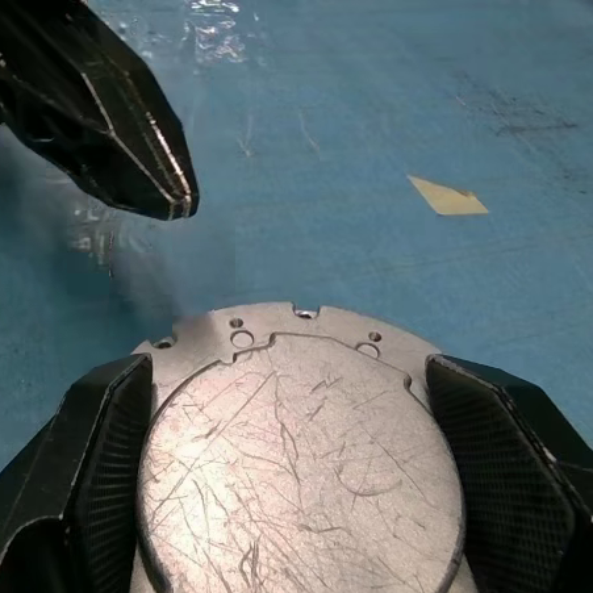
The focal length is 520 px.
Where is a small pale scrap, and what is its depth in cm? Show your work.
Position in the image: (447, 200)
Edge pixels: (421, 194), (487, 212)
Size in the image = √((487 - 421)² + (212 - 194)²) = 68 px
Physical size ≈ 3.1 cm
Depth = focal length × physical size / size in the image = 520 × 3.1 / 68 = 23.7 cm
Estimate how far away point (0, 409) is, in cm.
15.4
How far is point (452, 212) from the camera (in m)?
0.234
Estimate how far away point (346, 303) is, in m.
0.192
